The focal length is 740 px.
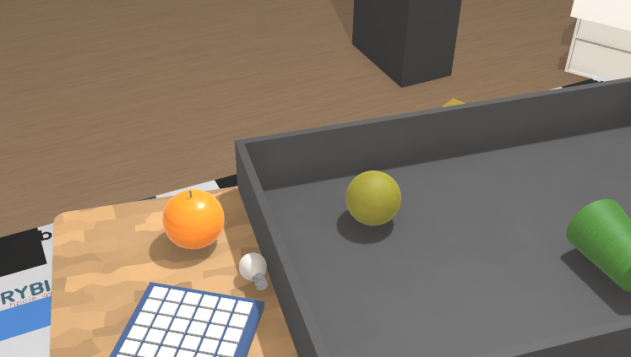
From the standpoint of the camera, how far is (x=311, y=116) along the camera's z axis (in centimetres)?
248.0

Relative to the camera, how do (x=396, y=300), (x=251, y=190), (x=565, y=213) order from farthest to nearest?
(x=565, y=213) → (x=251, y=190) → (x=396, y=300)

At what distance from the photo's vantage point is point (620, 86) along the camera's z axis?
1.045 meters

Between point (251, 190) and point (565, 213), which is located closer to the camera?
point (251, 190)

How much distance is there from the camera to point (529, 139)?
1.054m

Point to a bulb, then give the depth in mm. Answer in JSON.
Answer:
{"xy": [254, 269], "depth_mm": 806}

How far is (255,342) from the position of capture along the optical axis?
0.757 meters

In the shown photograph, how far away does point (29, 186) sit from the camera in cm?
215.4

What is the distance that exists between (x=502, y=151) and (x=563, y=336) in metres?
0.402

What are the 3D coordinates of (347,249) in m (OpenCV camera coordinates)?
(0.038, 0.083, 0.866)

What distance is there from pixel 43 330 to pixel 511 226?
1.806ft

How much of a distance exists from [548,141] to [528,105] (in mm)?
71

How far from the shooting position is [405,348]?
74.9 cm

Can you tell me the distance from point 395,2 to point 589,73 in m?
0.769

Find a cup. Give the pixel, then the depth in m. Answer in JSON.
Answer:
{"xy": [614, 245], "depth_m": 0.795}

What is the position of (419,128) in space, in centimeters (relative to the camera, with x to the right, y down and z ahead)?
(13.8, -6.6, 98.1)

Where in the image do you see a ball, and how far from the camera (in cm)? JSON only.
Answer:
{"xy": [373, 197], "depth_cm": 85.7}

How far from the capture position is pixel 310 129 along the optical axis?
0.938 m

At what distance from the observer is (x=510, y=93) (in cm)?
261.4

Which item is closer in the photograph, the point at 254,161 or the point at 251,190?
the point at 251,190
